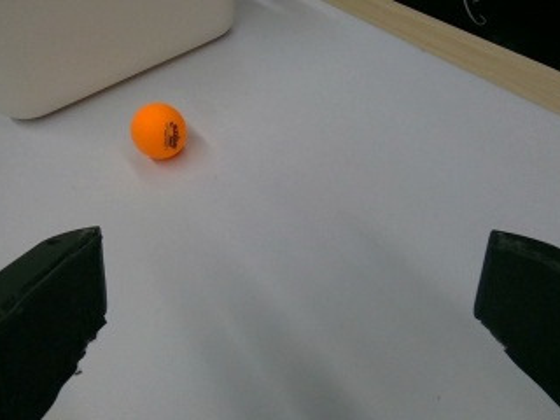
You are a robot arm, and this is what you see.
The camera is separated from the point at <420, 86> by 0.34 m.
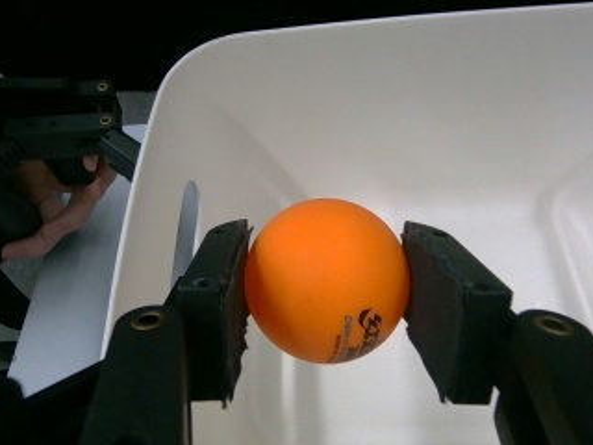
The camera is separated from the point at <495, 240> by 0.28 m.
